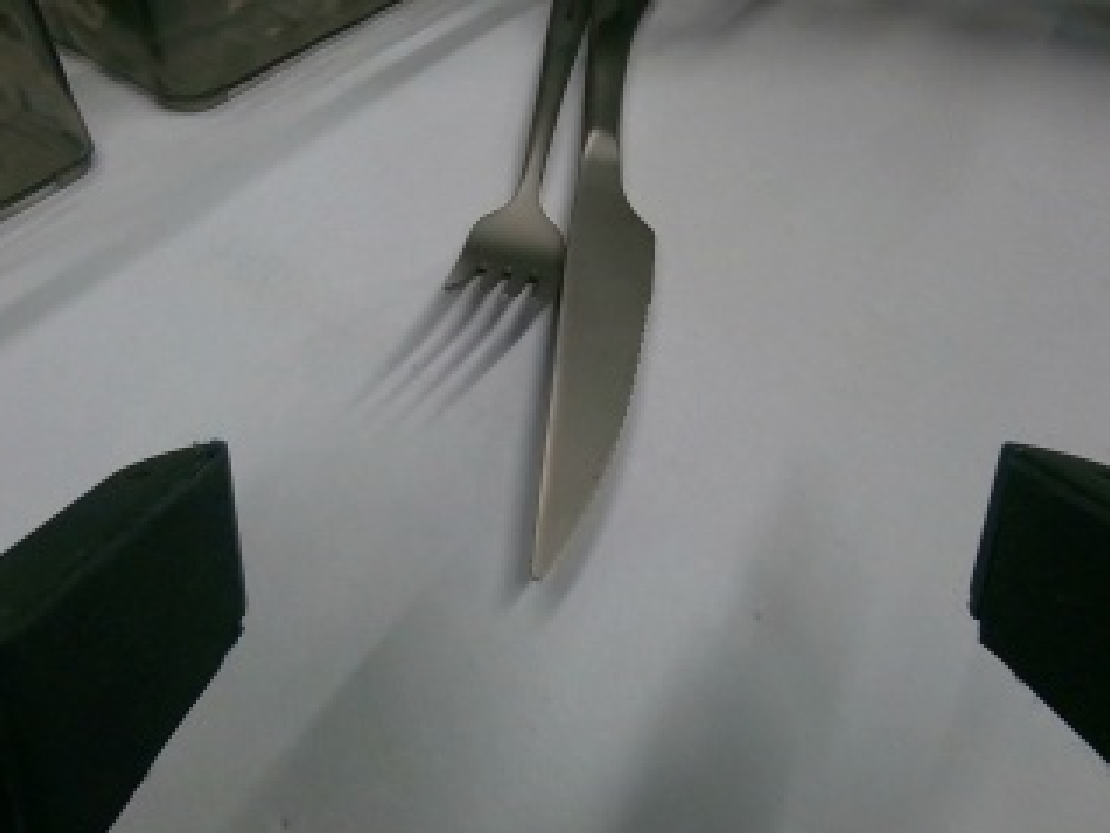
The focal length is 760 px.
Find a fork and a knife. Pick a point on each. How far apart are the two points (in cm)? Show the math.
Fork: pixel (509, 253), depth ≈ 17.7 cm
Knife: pixel (607, 253), depth ≈ 17.7 cm
Difference across the image ≈ 2.3 cm
Depth difference = 17.7 − 17.7 = 0.0 cm
Straight-line distance = √(difference across the image² + depth difference²) = √(2.3² + 0.0²) = 2.3 cm
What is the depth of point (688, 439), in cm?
15.4
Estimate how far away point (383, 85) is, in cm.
21.7
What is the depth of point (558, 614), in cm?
12.9
